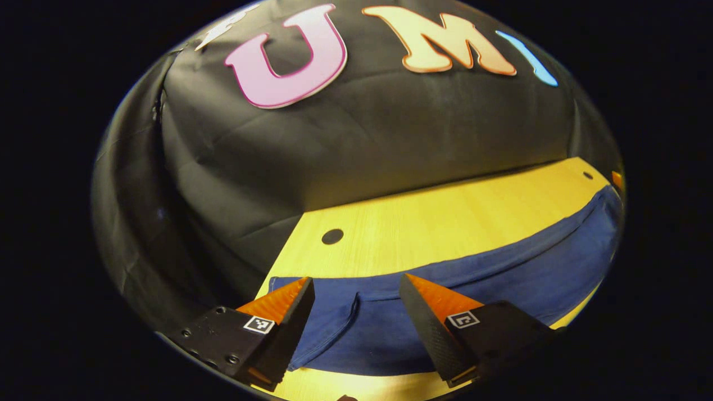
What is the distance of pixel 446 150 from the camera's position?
0.372m

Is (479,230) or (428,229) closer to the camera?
(479,230)

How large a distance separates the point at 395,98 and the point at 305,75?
194 millimetres

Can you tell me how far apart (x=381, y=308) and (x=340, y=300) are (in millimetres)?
66

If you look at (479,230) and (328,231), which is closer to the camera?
(479,230)

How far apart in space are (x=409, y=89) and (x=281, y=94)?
268 mm

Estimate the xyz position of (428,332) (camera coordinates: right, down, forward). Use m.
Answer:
(0.041, 0.083, 0.068)

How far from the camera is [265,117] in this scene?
0.336 m

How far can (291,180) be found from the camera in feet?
1.474

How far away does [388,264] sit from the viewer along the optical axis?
0.279m

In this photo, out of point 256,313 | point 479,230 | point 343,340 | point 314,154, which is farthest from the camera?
point 314,154

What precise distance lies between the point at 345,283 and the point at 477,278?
0.201 meters

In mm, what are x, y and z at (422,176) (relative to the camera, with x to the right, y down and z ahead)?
(165, -70, 425)

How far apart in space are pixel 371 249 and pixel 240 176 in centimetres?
42.3

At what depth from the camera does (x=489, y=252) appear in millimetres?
208

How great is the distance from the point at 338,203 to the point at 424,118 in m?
0.331

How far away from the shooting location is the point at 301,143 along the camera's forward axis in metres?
0.382

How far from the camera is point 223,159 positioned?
0.401m

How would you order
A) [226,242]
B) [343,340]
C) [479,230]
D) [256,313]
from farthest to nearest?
[226,242] → [479,230] → [343,340] → [256,313]

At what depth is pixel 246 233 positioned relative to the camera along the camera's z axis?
1.887 ft

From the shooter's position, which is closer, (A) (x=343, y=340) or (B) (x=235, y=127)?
(A) (x=343, y=340)

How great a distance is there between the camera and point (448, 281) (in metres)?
0.199

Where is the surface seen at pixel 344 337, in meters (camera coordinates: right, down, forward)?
(-0.015, 0.200, 0.169)
